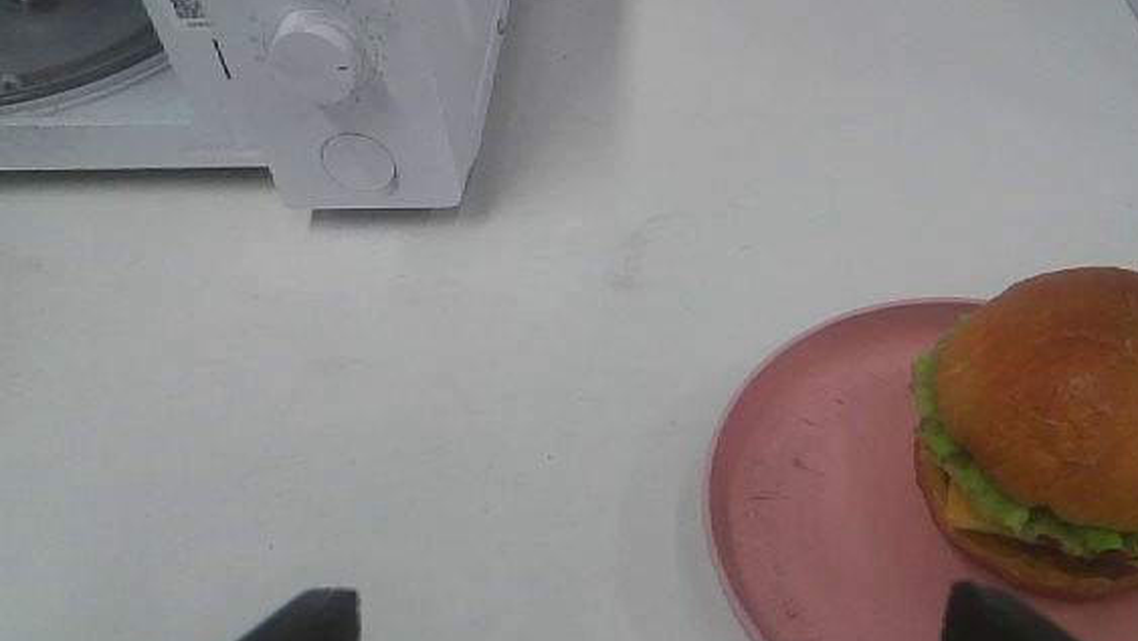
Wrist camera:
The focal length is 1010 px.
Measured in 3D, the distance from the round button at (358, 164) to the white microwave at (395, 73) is 5.8 cm.
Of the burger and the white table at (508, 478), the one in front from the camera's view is the burger.
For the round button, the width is 3.6 cm.
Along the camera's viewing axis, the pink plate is 39.6 cm out.
